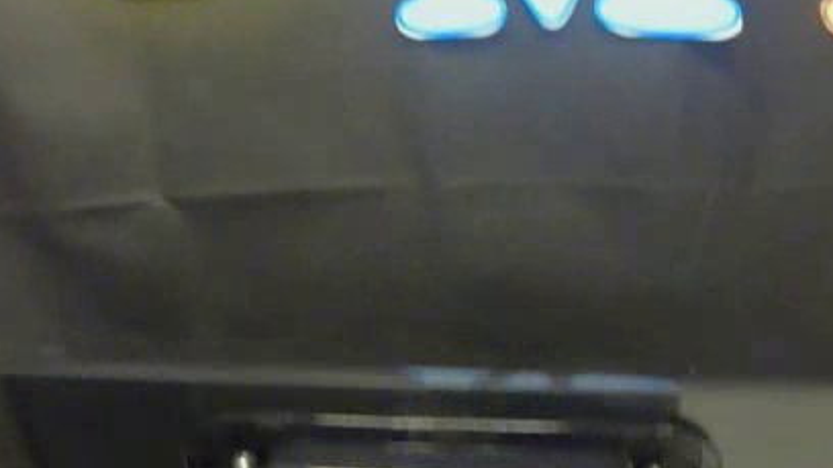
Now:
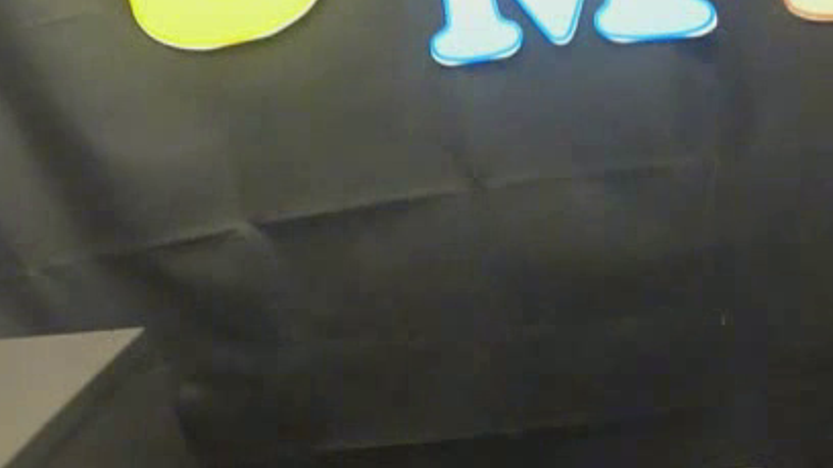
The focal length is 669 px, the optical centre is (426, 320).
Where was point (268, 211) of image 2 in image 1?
[186, 185]
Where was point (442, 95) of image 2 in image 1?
[403, 72]
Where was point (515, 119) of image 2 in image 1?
[486, 110]
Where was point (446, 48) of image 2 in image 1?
[414, 17]
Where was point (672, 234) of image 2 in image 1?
[646, 264]
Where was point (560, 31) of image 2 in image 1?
[553, 14]
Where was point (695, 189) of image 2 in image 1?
[681, 215]
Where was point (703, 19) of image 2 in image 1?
[724, 21]
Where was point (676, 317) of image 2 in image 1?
[635, 358]
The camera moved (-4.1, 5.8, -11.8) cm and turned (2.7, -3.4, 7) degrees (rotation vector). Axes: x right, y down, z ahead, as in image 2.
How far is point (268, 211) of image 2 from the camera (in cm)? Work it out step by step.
Match in image 1: (186, 185)
Lens distortion: too large to triangulate
Depth ~ 86.0 cm
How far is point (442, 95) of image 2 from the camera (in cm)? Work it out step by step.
Match in image 1: (403, 72)
Lens distortion: too large to triangulate
Depth ~ 78.8 cm
